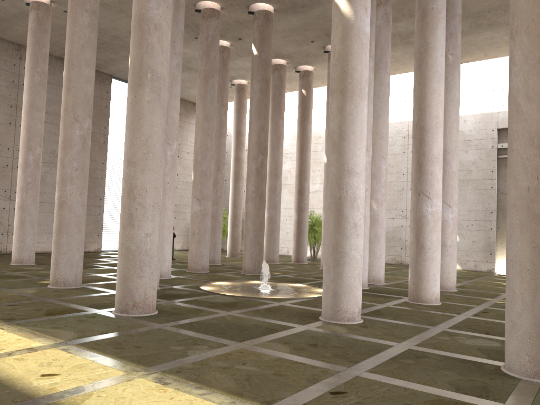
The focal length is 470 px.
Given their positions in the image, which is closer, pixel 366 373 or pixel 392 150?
pixel 366 373

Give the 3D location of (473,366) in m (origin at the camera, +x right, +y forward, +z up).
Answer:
(2.82, 6.48, -2.28)

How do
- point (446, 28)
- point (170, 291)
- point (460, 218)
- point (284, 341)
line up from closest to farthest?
point (284, 341), point (170, 291), point (446, 28), point (460, 218)

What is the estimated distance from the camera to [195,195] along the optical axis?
706 inches

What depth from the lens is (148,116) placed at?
9231mm

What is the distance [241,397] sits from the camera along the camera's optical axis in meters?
4.95

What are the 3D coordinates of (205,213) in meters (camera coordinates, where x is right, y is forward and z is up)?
(-2.47, 17.90, -0.43)

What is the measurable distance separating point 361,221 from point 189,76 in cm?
2087

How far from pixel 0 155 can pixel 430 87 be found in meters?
20.3

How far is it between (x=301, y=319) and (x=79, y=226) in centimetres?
674

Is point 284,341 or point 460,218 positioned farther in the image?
point 460,218

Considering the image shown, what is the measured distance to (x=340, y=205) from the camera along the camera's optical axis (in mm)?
9293

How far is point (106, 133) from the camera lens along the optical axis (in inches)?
1087

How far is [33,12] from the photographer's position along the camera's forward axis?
60.1ft

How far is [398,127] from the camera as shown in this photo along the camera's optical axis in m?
27.1

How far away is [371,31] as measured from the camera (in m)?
15.2

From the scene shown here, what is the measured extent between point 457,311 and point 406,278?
7.72m

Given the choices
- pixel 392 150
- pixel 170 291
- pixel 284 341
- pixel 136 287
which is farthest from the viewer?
pixel 392 150

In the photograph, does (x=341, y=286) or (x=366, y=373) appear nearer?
(x=366, y=373)

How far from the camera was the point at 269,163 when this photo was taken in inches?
945

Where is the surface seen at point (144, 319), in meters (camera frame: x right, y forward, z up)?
(-2.34, 8.74, -2.18)

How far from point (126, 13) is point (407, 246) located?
1848 centimetres

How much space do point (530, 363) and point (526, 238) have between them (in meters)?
1.60
